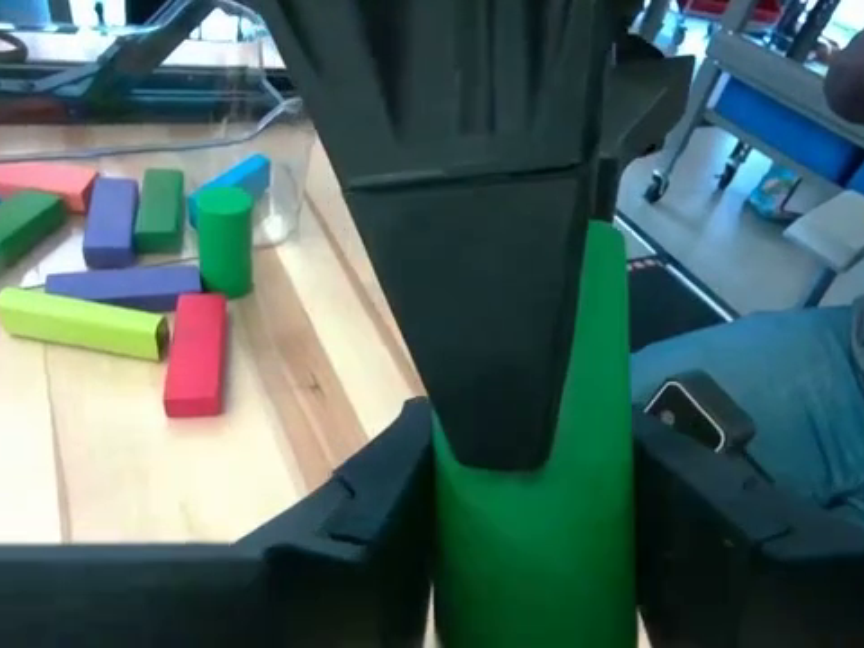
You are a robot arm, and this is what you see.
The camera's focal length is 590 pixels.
> For someone standing across from the camera and looking straight back at it, is the green cylinder at pixel (225, 204) to the left or right of the yellow-green bar at pixel (49, 317)?
left
> Would a robot be mistaken if it reported that the red bar at pixel (193, 387) appears left of the yellow-green bar at pixel (49, 317) in the camera image?
yes
